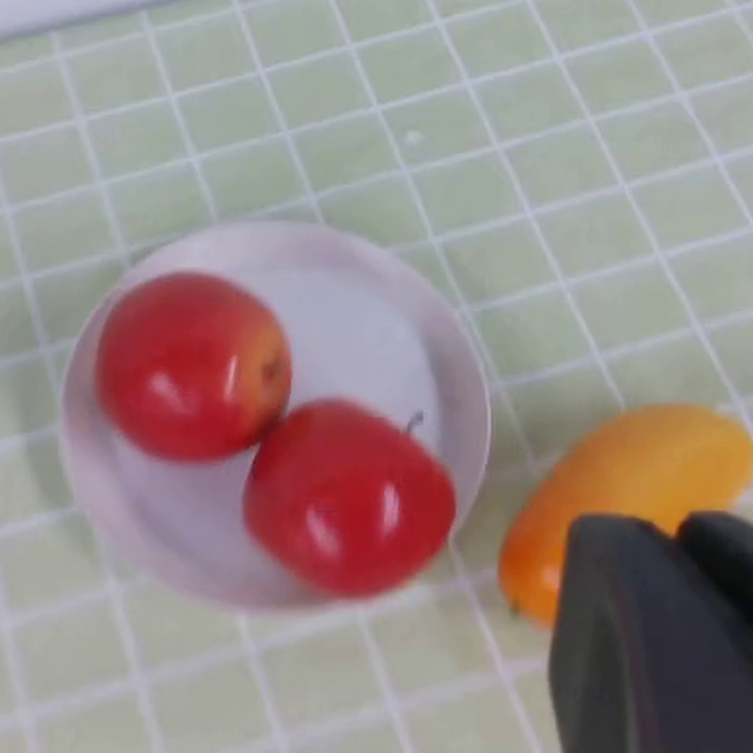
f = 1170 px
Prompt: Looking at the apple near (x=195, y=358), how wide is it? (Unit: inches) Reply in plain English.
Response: A gripper closing on the apple near (x=195, y=358) needs an opening of about 3.2 in.

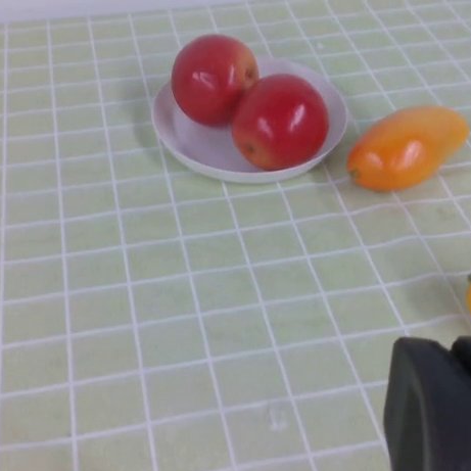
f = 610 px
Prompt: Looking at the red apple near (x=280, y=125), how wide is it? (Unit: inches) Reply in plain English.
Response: A gripper closing on the red apple near (x=280, y=125) needs an opening of about 3.2 in.

